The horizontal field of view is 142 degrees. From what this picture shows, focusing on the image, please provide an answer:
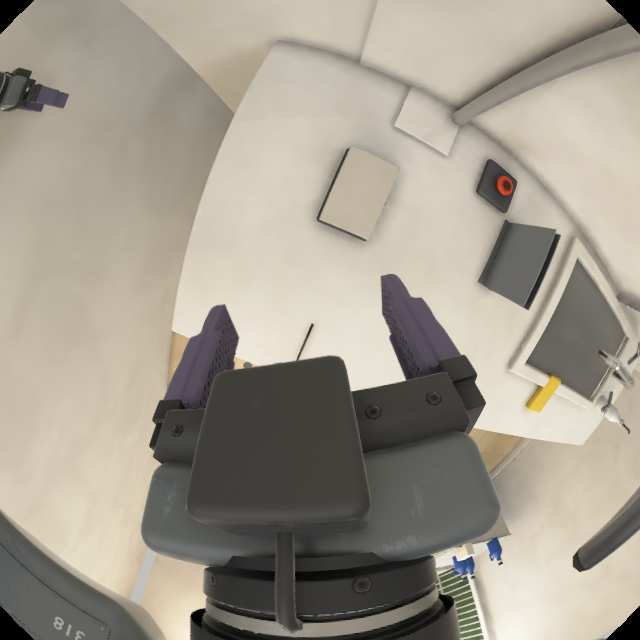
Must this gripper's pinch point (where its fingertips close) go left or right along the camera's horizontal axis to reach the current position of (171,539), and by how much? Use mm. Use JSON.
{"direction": "left", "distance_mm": 28}

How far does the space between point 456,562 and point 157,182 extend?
3.298 meters

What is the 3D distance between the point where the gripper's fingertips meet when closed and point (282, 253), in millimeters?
341

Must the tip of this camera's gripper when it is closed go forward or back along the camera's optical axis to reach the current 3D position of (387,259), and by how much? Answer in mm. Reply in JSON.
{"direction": "forward", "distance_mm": 318}

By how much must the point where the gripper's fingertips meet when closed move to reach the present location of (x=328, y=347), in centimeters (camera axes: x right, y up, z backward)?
(2.7, -6.6, -38.8)

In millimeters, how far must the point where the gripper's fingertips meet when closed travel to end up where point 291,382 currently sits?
108

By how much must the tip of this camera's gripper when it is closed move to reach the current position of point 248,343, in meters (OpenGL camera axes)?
(-0.145, -0.058, -0.385)

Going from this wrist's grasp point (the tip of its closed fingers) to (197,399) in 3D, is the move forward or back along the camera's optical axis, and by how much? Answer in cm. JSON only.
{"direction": "back", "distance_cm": 6.3}

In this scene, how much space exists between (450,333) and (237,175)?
1.818 ft

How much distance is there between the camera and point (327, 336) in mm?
536

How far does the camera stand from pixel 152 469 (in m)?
1.731

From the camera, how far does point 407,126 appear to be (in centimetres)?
36.8

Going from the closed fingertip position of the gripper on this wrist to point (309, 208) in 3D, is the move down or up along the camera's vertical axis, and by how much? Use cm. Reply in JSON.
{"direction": "up", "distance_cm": 19.5}

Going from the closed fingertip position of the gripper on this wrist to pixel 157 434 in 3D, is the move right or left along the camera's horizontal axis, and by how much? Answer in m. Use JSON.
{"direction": "left", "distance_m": 0.053}

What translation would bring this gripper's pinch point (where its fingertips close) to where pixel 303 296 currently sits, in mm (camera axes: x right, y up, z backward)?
(-23, 39, -346)

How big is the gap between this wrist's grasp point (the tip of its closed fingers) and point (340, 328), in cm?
37.6

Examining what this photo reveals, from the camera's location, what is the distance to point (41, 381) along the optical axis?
0.459m

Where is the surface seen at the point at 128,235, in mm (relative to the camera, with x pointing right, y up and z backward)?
(-738, 326, -768)

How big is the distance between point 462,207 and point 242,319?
0.509 m

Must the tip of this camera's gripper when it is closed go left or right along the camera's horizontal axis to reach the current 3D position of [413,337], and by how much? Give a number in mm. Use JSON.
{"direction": "right", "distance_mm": 48}
